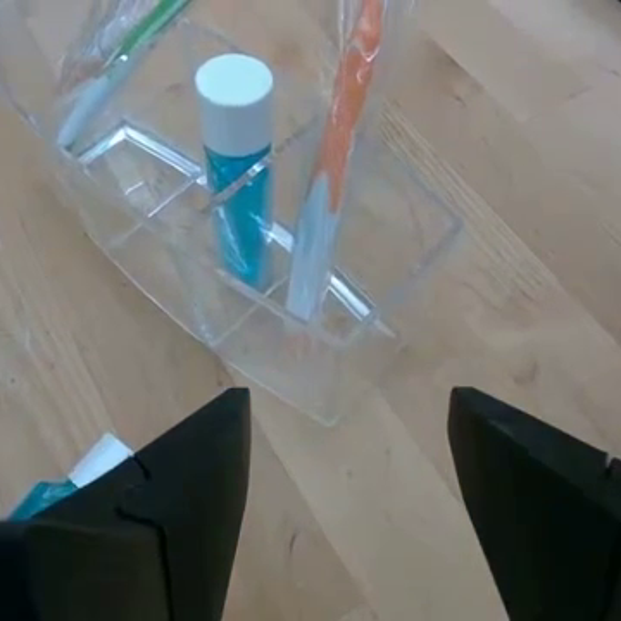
Q: Camera distance of the white cap at (233,78) in inches?
A: Estimated at 6.2 in.
Q: Would you mind estimating how wide the white cap at (233,78) is in inches?
A: 0.8 in
Q: Give me the longest visible dimension of the white cap at (233,78). Answer in inches.
A: 1.1 in, roughly.
